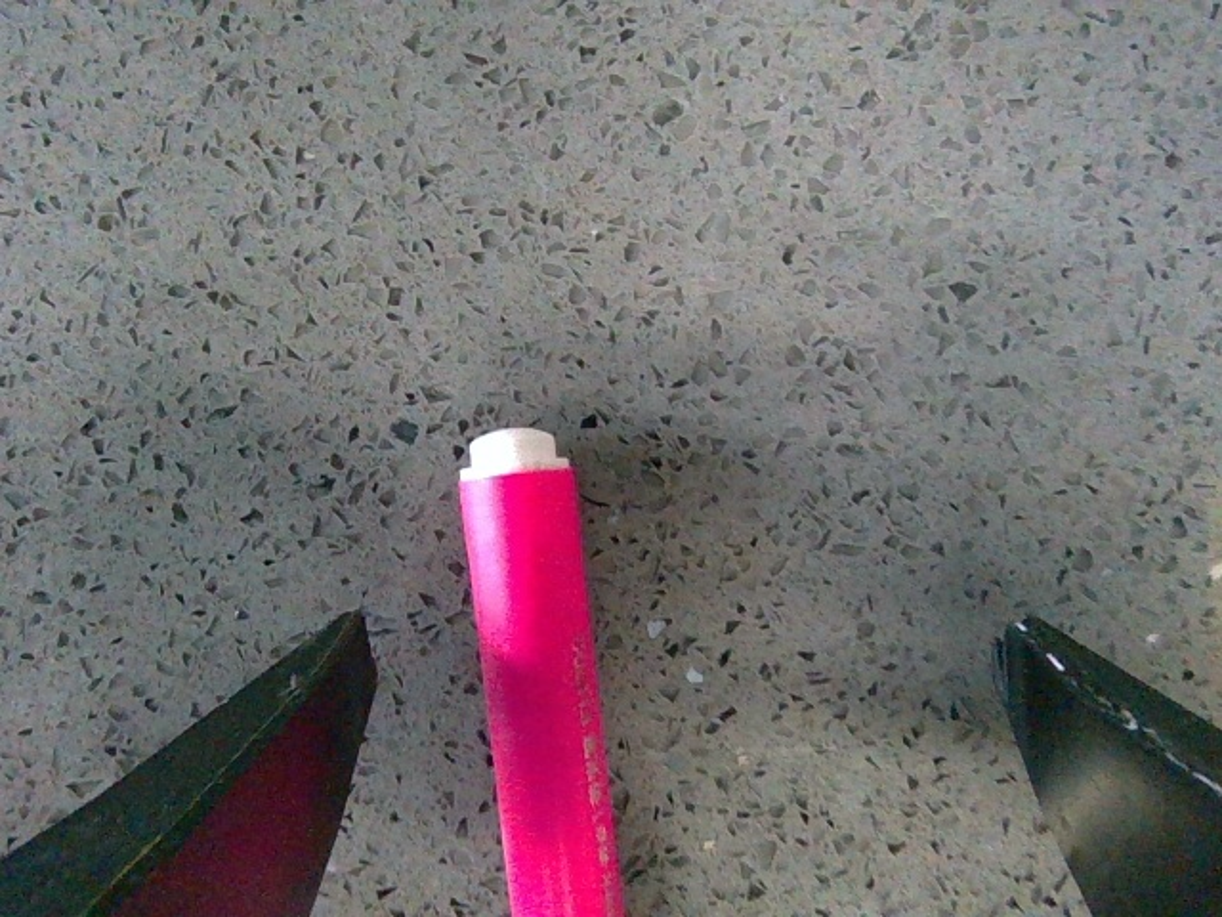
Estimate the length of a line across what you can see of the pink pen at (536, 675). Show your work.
Real size ≈ 1.4 cm
Endpoints: (485, 681), (595, 669)
Apparent size = √((595 - 485)² + (681 - 669)²) = 111 px
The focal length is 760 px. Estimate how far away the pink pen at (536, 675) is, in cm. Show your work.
Depth = focal length × real size / apparent size = 760 × 1.4 / 111 = 9.6 cm
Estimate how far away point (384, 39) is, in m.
0.12
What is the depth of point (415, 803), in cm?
10.9
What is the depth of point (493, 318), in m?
0.11
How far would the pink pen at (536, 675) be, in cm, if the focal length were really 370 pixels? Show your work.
Depth = focal length × real size / apparent size = 370 × 1.4 / 111 = 4.7 cm
